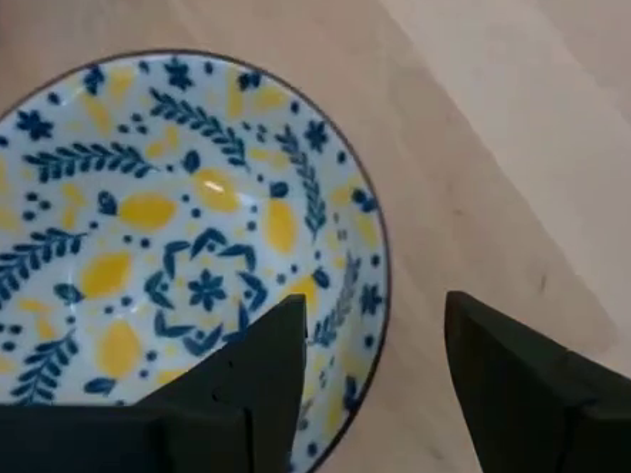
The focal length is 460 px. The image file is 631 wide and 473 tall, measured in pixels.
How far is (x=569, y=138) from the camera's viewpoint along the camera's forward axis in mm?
158

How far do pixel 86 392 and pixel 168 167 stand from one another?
0.253 feet

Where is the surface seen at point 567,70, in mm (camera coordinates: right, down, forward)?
(92, -61, 162)

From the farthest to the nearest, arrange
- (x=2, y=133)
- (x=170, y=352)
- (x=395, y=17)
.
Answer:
(x=395, y=17), (x=170, y=352), (x=2, y=133)

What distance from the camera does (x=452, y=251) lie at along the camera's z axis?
15.7cm

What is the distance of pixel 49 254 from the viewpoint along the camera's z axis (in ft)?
0.491

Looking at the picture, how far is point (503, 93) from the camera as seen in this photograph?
0.539 feet

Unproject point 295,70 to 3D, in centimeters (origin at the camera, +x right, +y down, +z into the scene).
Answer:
(-0.8, -6.6, 17.9)

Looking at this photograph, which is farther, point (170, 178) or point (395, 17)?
point (395, 17)

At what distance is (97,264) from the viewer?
0.156 metres

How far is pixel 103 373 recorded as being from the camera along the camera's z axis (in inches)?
5.93

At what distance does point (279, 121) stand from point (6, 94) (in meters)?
0.144

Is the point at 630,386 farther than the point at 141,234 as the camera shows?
No

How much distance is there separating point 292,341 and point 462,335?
0.034 meters

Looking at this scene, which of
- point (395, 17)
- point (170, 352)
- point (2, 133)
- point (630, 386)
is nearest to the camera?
point (630, 386)

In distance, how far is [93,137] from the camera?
0.143 meters

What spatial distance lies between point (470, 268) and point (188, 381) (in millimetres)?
116

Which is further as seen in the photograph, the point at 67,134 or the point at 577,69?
the point at 577,69

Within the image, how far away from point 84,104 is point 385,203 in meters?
0.102

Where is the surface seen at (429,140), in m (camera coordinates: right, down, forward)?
(0.042, -0.035, 0.166)

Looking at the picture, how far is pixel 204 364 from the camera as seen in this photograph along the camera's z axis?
6.9 centimetres

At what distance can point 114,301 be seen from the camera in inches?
6.14

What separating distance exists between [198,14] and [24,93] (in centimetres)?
8.3
